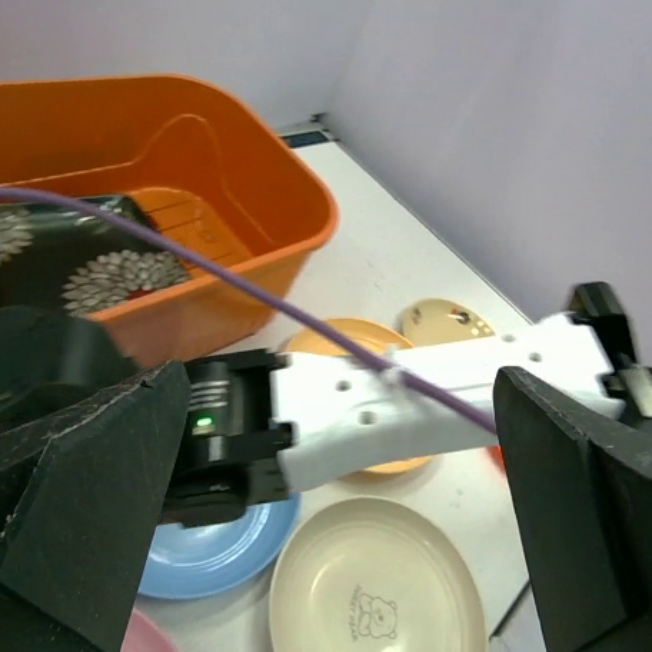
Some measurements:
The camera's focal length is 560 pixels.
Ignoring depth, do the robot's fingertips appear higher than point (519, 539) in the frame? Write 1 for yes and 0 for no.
1.
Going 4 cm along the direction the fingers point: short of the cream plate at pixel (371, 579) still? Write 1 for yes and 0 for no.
1
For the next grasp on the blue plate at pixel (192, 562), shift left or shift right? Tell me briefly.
Going by the photo, left.
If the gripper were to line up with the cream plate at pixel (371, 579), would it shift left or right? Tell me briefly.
Right for the cream plate at pixel (371, 579).
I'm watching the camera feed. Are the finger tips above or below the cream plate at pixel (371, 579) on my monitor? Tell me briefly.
The finger tips appear above the cream plate at pixel (371, 579) in the image.
